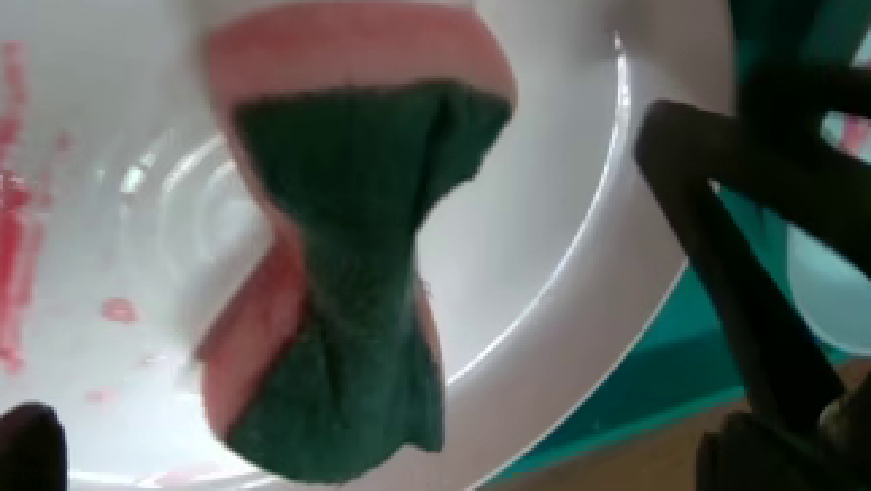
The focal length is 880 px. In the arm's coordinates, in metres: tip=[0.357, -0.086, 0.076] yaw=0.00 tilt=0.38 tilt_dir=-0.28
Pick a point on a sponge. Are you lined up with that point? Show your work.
Sponge: at (362, 84)
Spot straight below the gripper: (254, 176)
Gap right in the picture ≈ 0.018 m
Gap up in the picture ≈ 0.013 m
Picture right, in the arm's axes = (cos(yaw), sin(yaw)) = (cos(0.00), sin(0.00)) = (1.000, 0.000)
Picture up, in the arm's axes = (-sin(yaw), cos(yaw)) = (0.000, 1.000)
Move = gap right * picture right + gap up * picture up = 0.018 * (1.000, 0.000) + 0.013 * (0.000, 1.000) = (0.018, 0.013) m
New position = tip + move = (0.357, -0.086) + (0.018, 0.013) = (0.375, -0.073) m
Length of the move = sqrt(0.018^2 + 0.013^2) = 0.022 m
Lined up (within 0.02 m)? 0.022 >= 0.02, so no
